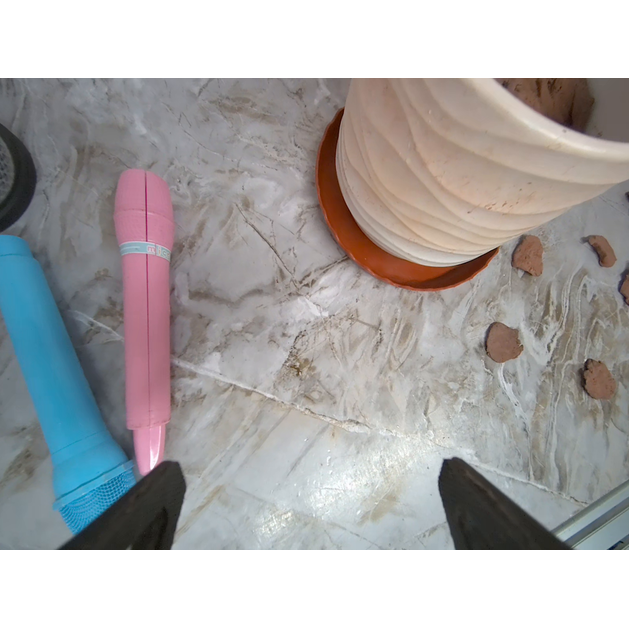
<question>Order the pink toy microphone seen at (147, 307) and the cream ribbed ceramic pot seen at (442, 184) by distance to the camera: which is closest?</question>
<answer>the cream ribbed ceramic pot</answer>
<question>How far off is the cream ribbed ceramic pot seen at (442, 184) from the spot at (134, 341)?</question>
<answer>24.6 centimetres</answer>
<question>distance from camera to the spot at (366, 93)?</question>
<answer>17.8 centimetres</answer>
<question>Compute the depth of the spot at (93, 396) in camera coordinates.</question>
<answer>21.3 centimetres</answer>
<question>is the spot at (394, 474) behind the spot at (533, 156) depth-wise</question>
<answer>yes</answer>
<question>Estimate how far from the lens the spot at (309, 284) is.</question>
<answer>27.3 centimetres</answer>
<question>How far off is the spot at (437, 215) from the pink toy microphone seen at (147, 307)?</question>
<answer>23.2 centimetres</answer>
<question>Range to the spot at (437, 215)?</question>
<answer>18.9 centimetres</answer>
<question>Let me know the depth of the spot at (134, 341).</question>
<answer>20.9 centimetres</answer>
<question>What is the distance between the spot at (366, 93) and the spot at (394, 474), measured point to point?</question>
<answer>29.5 centimetres</answer>
